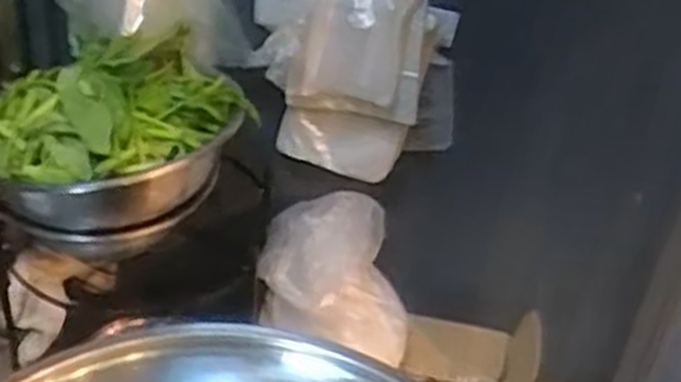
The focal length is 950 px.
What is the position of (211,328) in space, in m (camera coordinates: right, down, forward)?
(-0.091, 0.097, 0.678)

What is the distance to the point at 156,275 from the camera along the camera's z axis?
150.1 centimetres

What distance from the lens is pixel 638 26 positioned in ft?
4.62

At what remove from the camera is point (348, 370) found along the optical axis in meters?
0.66

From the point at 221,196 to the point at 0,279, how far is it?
0.33 m

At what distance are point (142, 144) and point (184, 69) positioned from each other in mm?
225

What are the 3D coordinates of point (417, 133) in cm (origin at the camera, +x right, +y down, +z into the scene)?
(11.1, -8.5, 138.7)

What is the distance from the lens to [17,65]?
1312 mm

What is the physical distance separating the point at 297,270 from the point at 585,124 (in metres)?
0.56

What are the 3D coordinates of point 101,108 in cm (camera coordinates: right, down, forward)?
(-28.5, -9.9, 112.3)

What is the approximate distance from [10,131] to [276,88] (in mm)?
361

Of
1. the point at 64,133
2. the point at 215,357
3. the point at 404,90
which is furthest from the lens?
the point at 404,90

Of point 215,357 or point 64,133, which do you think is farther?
point 64,133

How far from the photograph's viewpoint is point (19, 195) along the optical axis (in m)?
1.10

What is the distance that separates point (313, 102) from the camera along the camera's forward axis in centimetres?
132.2

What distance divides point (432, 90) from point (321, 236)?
26.0 cm

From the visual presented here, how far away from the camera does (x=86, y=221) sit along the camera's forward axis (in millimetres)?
1127

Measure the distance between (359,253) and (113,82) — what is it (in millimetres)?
438

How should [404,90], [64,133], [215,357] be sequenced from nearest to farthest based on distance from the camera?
1. [215,357]
2. [64,133]
3. [404,90]

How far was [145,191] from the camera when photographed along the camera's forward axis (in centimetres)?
110.6

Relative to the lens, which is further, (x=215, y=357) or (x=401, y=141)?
(x=401, y=141)

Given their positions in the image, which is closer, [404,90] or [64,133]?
[64,133]

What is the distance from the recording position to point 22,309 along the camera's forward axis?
1331 millimetres
